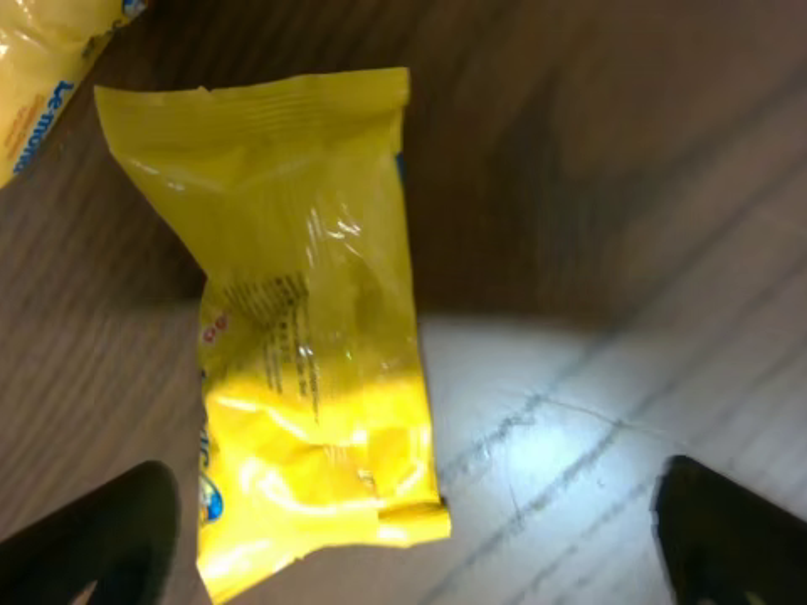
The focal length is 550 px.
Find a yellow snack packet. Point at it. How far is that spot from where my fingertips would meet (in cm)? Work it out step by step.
Where the fingertips would meet: pixel (410, 500), depth: about 9.5 cm
Yellow snack packet: pixel (258, 162), depth: about 11.4 cm
Forward = object depth - fingertip depth = 11.4 - 9.5 = 1.9 cm
Right of the fingertips: about -3.2 cm
Down from the fingertips: about -6.4 cm
Distance = sqrt(forward^2 + right^2 + down^2) = sqrt(1.9^2 + (-3.2)^2 + (-6.4)^2) = 7.4 cm
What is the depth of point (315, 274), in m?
0.114
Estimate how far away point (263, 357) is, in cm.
11.7
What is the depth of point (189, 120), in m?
0.113
